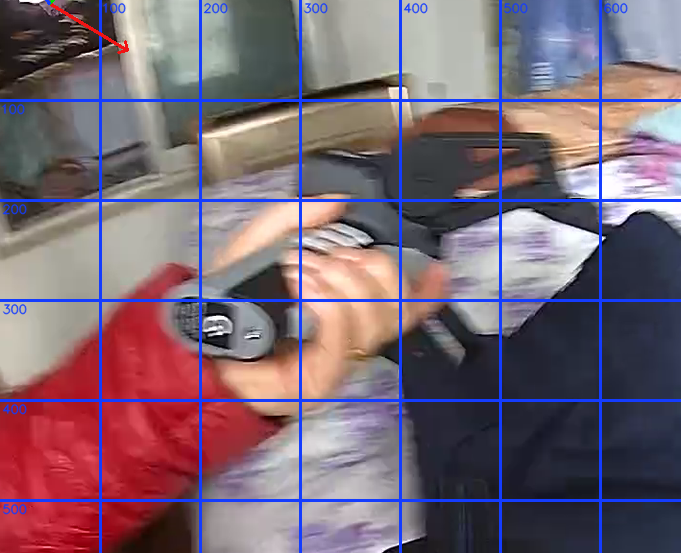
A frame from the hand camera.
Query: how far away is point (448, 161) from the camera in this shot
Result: From where the picture was taken, point (448, 161) is about 0.282 m away.
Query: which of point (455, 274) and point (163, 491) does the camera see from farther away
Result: Of point (455, 274) and point (163, 491), the more distant from the viewpoint is point (455, 274).
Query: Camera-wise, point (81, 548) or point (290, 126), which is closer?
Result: Point (81, 548) and point (290, 126) differ in depth, and the closer of them is point (81, 548).
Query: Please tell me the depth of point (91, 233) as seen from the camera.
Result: Point (91, 233) appears at a camera distance of 1.665 m.
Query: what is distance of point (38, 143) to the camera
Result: The depth at point (38, 143) is 1.572 m.
